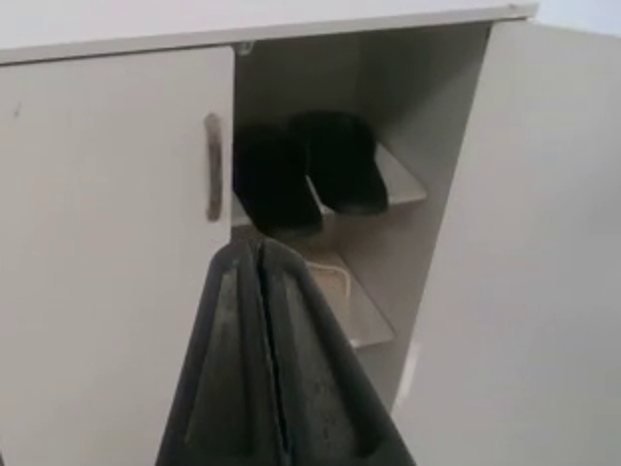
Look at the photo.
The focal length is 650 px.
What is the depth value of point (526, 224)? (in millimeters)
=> roughly 629 millimeters
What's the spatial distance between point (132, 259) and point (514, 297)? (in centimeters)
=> roughly 37.3 centimeters
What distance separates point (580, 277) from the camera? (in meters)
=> roughly 0.631 meters
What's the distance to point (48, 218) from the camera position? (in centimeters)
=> roughly 47.6 centimeters
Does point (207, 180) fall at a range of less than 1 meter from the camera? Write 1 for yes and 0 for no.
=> 1
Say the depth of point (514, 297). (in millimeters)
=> roughly 668 millimeters
